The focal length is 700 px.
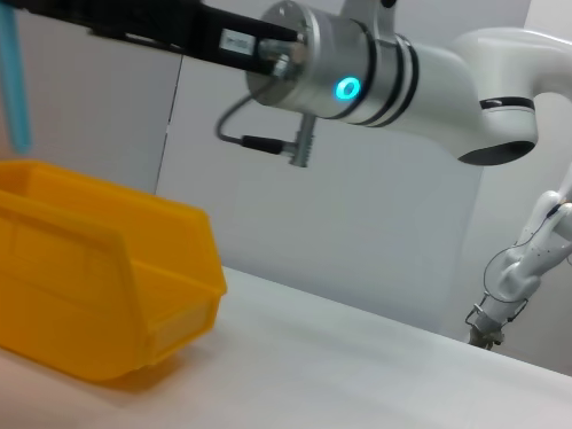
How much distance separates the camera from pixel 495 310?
79.11 inches

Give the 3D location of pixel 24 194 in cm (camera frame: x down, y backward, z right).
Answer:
(-1.8, -62.6, -23.7)

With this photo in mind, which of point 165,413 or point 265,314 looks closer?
point 165,413

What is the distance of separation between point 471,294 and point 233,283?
1.90 meters

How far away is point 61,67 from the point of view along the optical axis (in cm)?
65.8

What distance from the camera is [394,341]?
756 mm

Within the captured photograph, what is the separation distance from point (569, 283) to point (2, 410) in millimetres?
2255

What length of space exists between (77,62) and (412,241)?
0.44 meters

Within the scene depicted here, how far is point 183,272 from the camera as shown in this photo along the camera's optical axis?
59.2cm

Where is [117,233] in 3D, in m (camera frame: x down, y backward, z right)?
(0.013, -0.460, -0.112)

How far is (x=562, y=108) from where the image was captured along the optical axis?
2.41 meters

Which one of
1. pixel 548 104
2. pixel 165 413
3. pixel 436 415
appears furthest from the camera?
pixel 548 104

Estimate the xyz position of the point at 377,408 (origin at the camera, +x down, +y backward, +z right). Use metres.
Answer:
(0.158, -0.578, 0.074)

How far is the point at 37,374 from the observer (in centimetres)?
49.5

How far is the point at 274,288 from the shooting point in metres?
0.85

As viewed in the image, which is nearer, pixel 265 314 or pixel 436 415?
pixel 436 415

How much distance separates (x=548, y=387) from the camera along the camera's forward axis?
0.73m

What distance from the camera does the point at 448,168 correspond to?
0.84 meters

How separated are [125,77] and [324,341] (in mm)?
365

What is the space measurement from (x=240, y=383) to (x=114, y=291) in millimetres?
146

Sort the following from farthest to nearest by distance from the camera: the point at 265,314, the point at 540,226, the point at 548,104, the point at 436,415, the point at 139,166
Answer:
the point at 548,104 → the point at 540,226 → the point at 139,166 → the point at 265,314 → the point at 436,415

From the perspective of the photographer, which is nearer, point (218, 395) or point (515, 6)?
point (218, 395)

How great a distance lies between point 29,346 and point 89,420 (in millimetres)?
89
